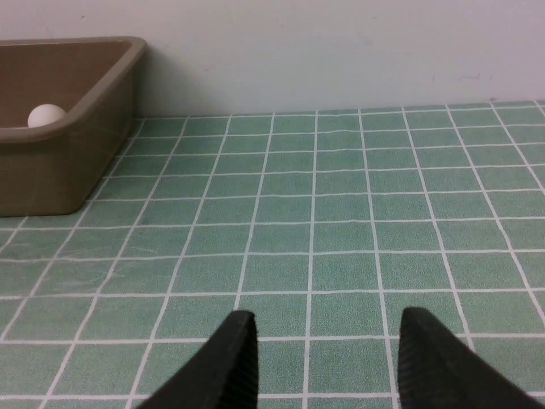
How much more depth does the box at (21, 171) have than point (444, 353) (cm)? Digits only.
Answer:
31.1
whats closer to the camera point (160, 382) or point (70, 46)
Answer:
point (160, 382)
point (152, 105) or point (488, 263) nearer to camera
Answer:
point (488, 263)
